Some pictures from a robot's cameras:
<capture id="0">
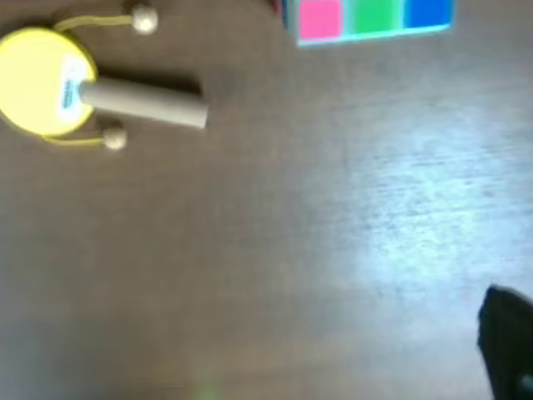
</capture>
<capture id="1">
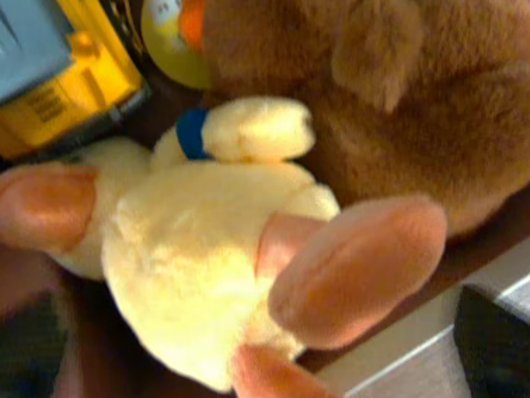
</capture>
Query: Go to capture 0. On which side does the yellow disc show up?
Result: left
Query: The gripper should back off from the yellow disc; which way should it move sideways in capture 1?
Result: right
